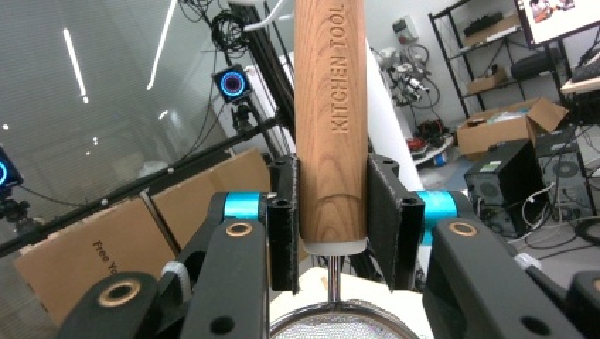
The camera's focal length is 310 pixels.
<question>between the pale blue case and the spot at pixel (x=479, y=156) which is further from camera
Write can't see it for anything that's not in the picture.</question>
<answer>can't see it</answer>
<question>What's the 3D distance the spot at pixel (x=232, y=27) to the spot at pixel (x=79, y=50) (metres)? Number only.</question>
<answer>1.79</answer>
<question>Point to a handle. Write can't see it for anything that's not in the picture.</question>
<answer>(x=330, y=120)</answer>
